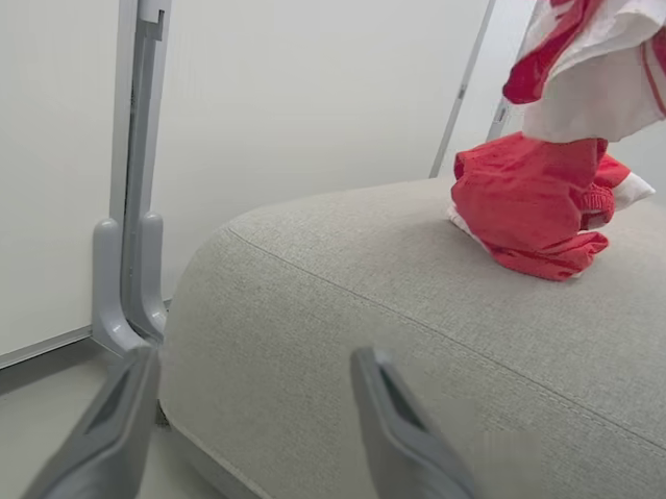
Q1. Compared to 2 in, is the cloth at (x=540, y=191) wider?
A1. Yes

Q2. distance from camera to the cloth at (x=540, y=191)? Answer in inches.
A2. Roughly 14.7 in.

